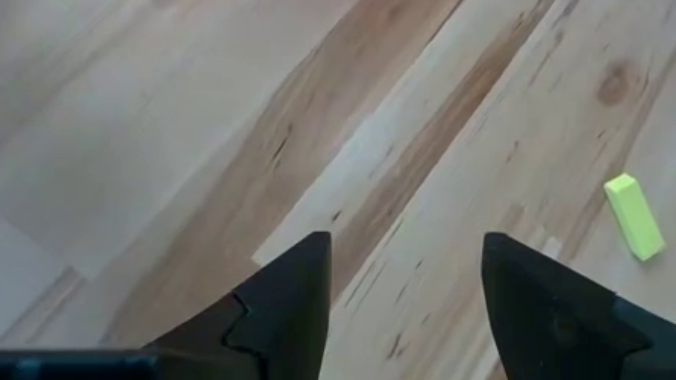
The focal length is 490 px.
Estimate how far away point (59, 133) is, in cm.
20.9
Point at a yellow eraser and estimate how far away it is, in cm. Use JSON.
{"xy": [628, 200], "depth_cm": 29.6}
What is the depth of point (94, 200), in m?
0.209
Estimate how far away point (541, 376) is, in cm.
7.9
